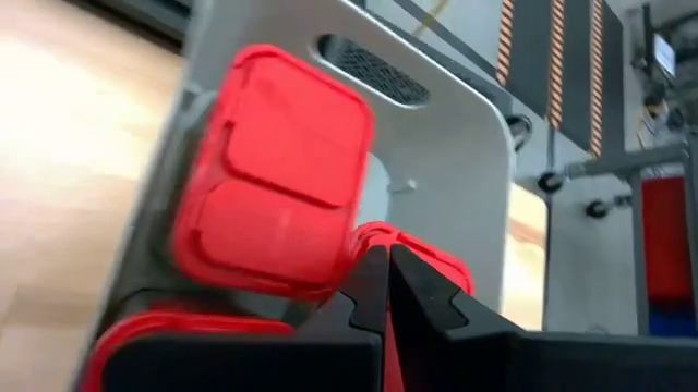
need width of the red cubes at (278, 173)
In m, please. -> Somewhere near 0.044 m.
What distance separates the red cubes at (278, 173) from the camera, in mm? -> I'd say 89 mm.
